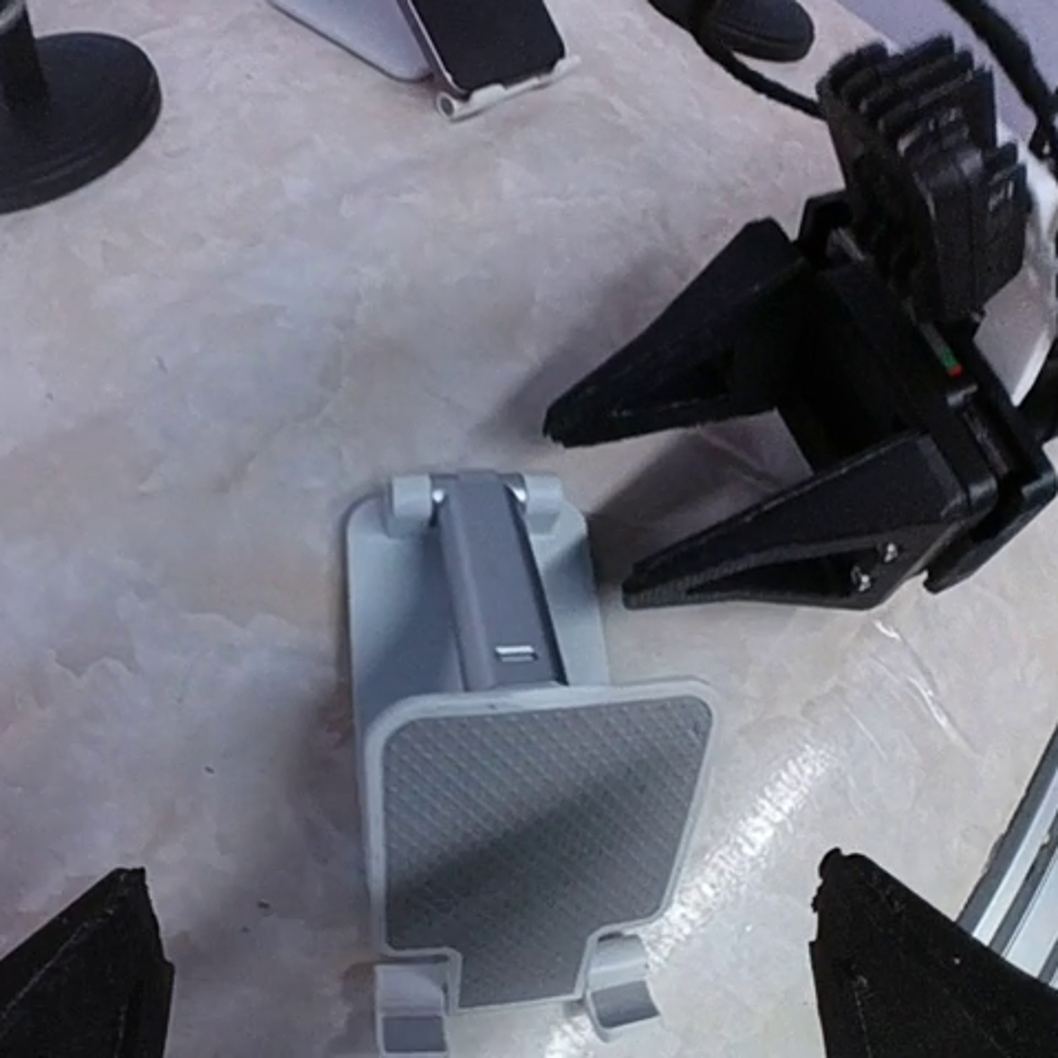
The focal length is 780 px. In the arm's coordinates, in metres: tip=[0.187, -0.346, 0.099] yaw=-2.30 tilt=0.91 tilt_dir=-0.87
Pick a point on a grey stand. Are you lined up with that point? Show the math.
Grey stand: at (532, 792)
Spot straight below the gripper: (442, 905)
Error right in the image ~ 0.014 m
Error up in the image ~ 0.020 m
Image right, in the arm's axes = (cos(yaw), sin(yaw)) = (cos(-2.30), sin(-2.30)) = (-0.666, -0.746)
Image up, in the arm's axes = (-sin(yaw), cos(yaw)) = (0.746, -0.666)
Move = error right * image right + error up * image up = 0.014 * (-0.666, -0.746) + 0.020 * (0.746, -0.666) = (0.006, -0.024) m
New position = tip + move = (0.187, -0.346) + (0.006, -0.024) = (0.193, -0.370) m
Distance to move = sqrt(0.006**2 + (-0.024)**2) = 0.025 m
Lined up (within 0.02 m)? 0.025 >= 0.02, so no
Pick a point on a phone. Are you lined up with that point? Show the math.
Phone: at (492, 42)
Spot straight below the gripper: (442, 905)
Error right in the image ~ 0.019 m
Error up in the image ~ 0.308 m
Image right, in the arm's axes = (cos(yaw), sin(yaw)) = (cos(-2.30), sin(-2.30)) = (-0.666, -0.746)
Image up, in the arm's axes = (-sin(yaw), cos(yaw)) = (0.746, -0.666)
Move = error right * image right + error up * image up = 0.019 * (-0.666, -0.746) + 0.308 * (0.746, -0.666) = (0.217, -0.219) m
New position = tip + move = (0.187, -0.346) + (0.217, -0.219) = (0.404, -0.565) m
Distance to move = sqrt(0.217**2 + (-0.219)**2) = 0.308 m
Lined up (within 0.02 m)? 0.308 >= 0.02, so no
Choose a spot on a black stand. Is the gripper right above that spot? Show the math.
Black stand: at (51, 111)
Spot straight below the gripper: (442, 905)
Error right in the image ~ -0.158 m
Error up in the image ~ 0.265 m
Image right, in the arm's axes = (cos(yaw), sin(yaw)) = (cos(-2.30), sin(-2.30)) = (-0.666, -0.746)
Image up, in the arm's axes = (-sin(yaw), cos(yaw)) = (0.746, -0.666)
Move = error right * image right + error up * image up = -0.158 * (-0.666, -0.746) + 0.265 * (0.746, -0.666) = (0.303, -0.059) m
New position = tip + move = (0.187, -0.346) + (0.303, -0.059) = (0.490, -0.405) m
Distance to move = sqrt(0.303**2 + (-0.059)**2) = 0.309 m
Lined up (within 0.02 m)? 0.309 >= 0.02, so no
